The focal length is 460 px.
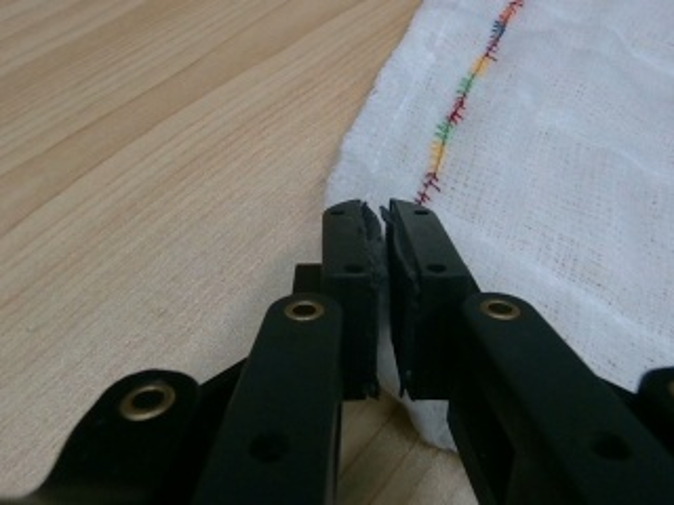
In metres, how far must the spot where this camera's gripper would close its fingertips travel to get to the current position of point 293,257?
0.02

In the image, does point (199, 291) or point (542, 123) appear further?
point (542, 123)

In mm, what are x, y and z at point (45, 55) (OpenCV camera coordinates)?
(-90, -61, 142)

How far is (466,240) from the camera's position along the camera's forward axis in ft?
0.35

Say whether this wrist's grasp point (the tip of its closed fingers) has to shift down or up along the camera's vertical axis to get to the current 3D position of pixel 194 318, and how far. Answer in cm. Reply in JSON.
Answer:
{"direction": "down", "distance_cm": 2.0}

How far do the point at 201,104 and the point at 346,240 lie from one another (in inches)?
2.99

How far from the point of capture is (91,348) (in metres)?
0.10

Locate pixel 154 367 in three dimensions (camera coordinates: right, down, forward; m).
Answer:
(-0.040, 0.025, 0.101)

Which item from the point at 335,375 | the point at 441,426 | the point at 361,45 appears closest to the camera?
the point at 335,375

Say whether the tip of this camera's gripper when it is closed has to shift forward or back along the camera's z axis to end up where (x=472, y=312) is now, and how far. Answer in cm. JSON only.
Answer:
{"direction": "back", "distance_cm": 3.5}

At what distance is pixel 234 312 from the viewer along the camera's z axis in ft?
0.35

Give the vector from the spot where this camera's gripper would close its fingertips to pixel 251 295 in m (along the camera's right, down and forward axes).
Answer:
(-0.027, 0.015, 0.002)

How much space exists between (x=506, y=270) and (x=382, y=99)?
0.223 feet

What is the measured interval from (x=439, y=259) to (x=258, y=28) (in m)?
0.11

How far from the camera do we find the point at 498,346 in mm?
66

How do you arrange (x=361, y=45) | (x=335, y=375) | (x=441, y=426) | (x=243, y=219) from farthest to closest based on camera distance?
(x=361, y=45), (x=243, y=219), (x=441, y=426), (x=335, y=375)

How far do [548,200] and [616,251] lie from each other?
0.02 m

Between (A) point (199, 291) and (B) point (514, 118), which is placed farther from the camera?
(B) point (514, 118)

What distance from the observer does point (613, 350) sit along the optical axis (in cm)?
9.7

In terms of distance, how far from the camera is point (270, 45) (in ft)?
0.49

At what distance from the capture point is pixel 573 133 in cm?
13.1

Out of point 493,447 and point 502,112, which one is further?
point 502,112

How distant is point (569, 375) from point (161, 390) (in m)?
0.06

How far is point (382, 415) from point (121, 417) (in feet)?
0.17

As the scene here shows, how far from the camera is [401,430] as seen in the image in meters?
0.10

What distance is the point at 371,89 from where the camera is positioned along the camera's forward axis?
0.469 feet

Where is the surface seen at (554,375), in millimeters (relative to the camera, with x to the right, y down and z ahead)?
(29, 16, 60)
